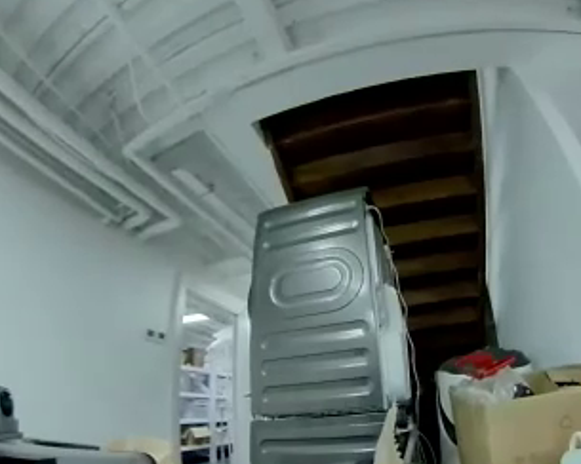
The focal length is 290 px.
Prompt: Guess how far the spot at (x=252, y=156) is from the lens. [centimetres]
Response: 189.8 centimetres.

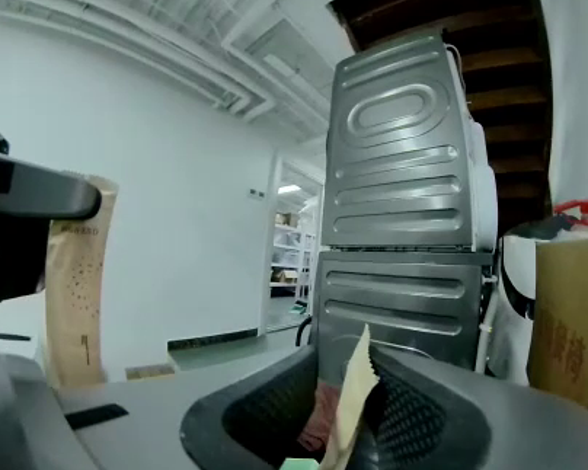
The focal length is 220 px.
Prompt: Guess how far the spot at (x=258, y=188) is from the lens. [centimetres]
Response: 227.4 centimetres.

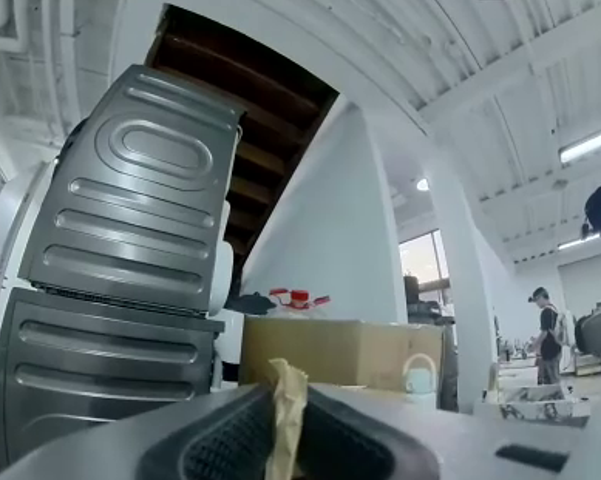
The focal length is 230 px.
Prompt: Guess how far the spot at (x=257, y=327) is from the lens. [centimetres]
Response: 79.7 centimetres.

